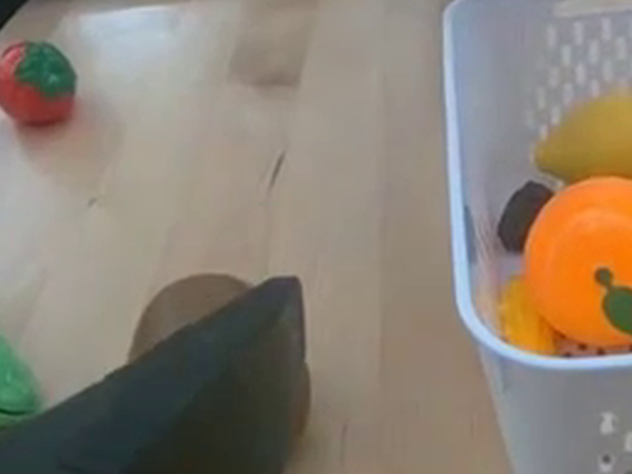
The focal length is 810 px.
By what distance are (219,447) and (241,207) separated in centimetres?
29.5

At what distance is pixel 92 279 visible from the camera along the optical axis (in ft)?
1.167

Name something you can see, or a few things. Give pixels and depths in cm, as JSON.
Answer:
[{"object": "green leaf", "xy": [625, 311], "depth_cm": 23.8}]

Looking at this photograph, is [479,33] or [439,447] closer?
[439,447]

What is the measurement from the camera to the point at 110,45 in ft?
1.785

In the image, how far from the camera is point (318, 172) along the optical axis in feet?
1.256

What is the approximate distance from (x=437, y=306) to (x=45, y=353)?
148mm

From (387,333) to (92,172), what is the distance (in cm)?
19.9

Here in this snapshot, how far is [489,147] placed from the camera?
0.326 metres

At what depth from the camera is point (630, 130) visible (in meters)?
0.289

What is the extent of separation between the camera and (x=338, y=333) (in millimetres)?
299

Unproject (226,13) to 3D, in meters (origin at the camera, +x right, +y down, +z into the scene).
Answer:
(-0.058, -0.150, 0.550)

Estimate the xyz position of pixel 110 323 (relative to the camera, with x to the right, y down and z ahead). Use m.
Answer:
(-0.077, 0.033, 0.331)

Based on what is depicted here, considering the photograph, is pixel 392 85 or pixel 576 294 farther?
pixel 392 85

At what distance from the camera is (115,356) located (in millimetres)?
316

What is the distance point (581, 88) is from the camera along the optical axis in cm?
31.4

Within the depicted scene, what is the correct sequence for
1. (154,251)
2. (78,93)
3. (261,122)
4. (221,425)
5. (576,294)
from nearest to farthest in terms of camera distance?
(221,425) → (576,294) → (154,251) → (261,122) → (78,93)

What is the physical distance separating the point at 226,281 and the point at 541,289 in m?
0.101
